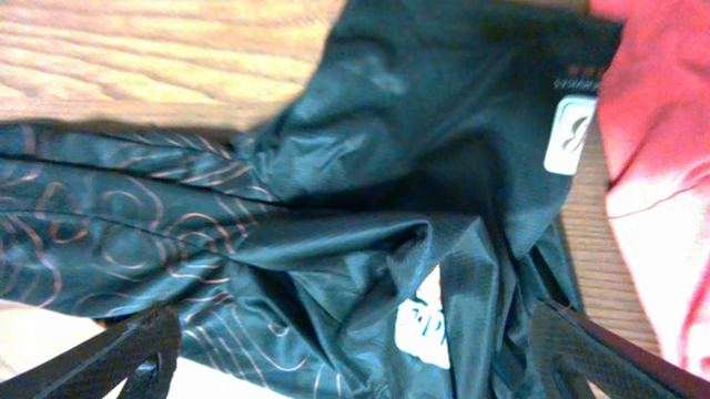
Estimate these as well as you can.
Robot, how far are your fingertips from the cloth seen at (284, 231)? About 14.5 centimetres straight-line.
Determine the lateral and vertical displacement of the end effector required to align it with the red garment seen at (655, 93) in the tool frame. It's 15.4 centimetres right and 4.4 centimetres up in the gripper's frame.
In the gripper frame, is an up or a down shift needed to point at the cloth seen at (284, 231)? To aim directly at the cloth seen at (284, 231), the end effector must shift, in its own frame, down.
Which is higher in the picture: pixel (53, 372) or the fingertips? The fingertips are higher in the picture.
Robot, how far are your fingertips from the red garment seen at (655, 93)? About 19.8 centimetres straight-line.
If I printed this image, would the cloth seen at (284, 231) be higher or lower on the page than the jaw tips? In the image, the cloth seen at (284, 231) appears higher than the jaw tips.
